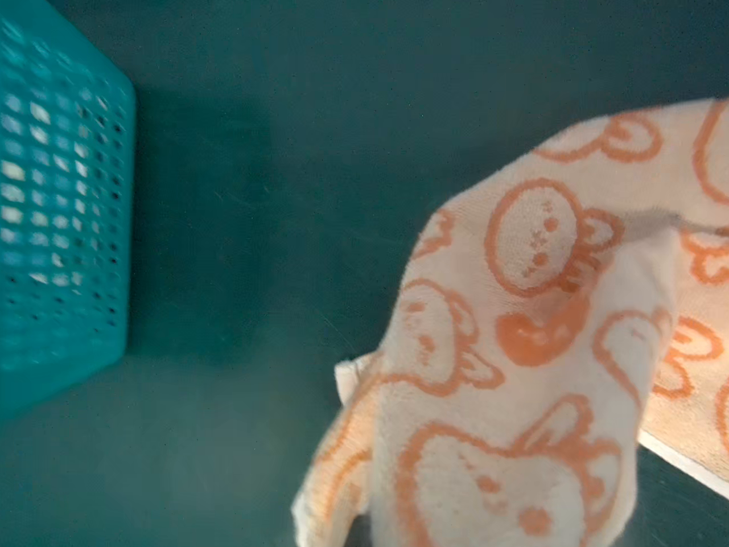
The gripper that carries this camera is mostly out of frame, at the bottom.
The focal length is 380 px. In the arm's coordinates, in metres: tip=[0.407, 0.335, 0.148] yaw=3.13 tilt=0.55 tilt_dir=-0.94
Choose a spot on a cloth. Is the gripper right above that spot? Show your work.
Cloth: at (680, 268)
Spot straight below the gripper: (453, 411)
Error right in the picture ≈ 0.100 m
Error up in the picture ≈ 0.070 m
Picture right, in the arm's axes = (cos(yaw), sin(yaw)) = (cos(3.13), sin(3.13)) = (-1.000, 0.012)
Picture up, in the arm's axes = (-sin(yaw), cos(yaw)) = (-0.012, -1.000)
Move = error right × picture right + error up × picture up = 0.100 × (-1.000, 0.012) + 0.070 × (-0.012, -1.000) = (-0.101, -0.069) m
New position = tip + move = (0.407, 0.335) + (-0.101, -0.069) = (0.306, 0.266) m
Distance to move = √((-0.101)² + (-0.069)²) = 0.122 m
Lined up (within 0.02 m)? 0.122 ≥ 0.02, so no
